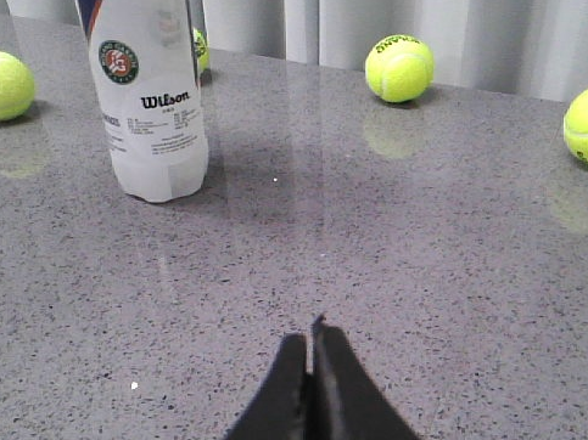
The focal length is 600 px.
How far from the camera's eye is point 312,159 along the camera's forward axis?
526 mm

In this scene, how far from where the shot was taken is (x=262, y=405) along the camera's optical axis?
86 millimetres

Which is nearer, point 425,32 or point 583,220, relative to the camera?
point 583,220

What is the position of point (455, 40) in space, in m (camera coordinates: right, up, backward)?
(0.172, 0.190, -0.633)

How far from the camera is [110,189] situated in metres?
0.49

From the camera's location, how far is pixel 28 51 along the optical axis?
31.08 inches

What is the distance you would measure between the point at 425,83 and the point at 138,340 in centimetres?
39.6

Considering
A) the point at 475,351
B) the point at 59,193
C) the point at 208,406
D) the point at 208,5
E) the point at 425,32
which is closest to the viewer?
the point at 208,406

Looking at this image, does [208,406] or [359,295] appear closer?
[208,406]

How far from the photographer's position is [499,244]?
16.32 inches

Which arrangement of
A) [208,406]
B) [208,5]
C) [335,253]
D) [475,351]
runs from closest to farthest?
[208,406]
[475,351]
[335,253]
[208,5]

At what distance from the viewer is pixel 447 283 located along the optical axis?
15.00 inches

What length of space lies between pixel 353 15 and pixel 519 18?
17.5cm

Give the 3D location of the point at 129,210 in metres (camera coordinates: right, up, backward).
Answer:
(-0.126, 0.007, -0.462)

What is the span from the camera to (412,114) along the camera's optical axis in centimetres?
60.0

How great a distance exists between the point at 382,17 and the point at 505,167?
0.845ft

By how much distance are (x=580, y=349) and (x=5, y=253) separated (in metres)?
0.37

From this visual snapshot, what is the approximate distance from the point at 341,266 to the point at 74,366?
0.17 m

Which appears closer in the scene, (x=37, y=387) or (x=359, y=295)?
(x=37, y=387)

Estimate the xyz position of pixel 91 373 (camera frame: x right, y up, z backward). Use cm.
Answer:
(-10.8, -8.3, -32.7)

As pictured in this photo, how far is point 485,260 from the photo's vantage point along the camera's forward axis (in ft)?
1.31

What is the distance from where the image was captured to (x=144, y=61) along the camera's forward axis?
1.287ft

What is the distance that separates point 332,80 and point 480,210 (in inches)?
11.74
